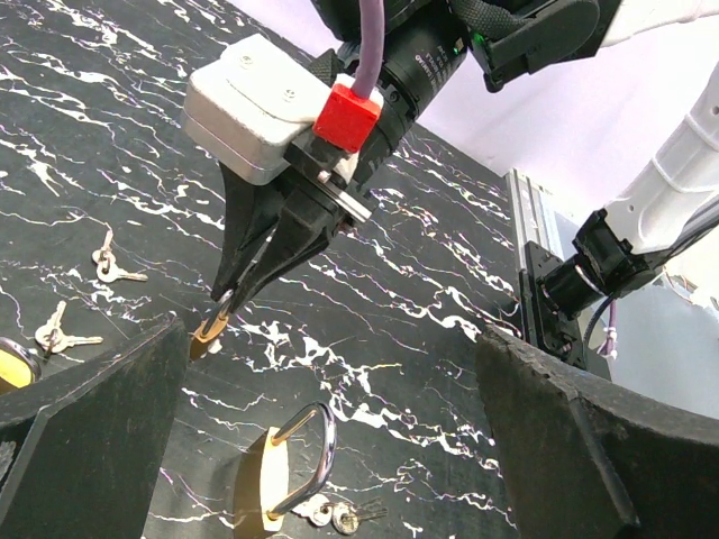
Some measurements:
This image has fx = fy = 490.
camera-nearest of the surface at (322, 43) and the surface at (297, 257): surface at (297, 257)
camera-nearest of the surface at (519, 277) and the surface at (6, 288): surface at (6, 288)
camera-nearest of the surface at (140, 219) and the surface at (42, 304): surface at (42, 304)
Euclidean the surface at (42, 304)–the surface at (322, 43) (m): 0.585
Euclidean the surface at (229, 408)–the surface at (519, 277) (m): 0.439
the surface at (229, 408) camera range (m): 0.325
